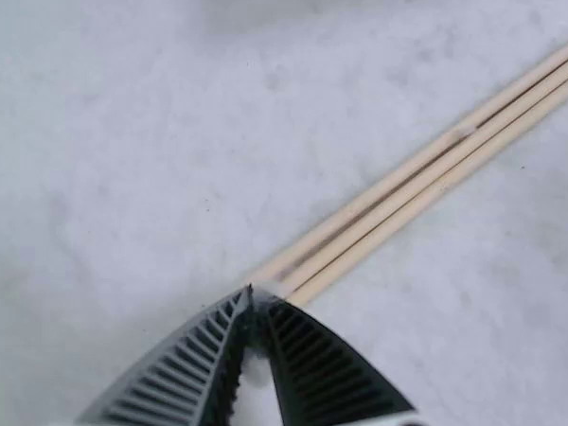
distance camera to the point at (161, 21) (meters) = 0.193
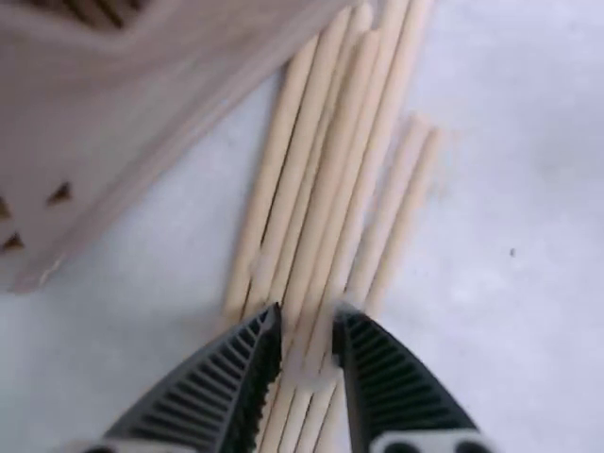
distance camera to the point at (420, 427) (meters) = 0.080
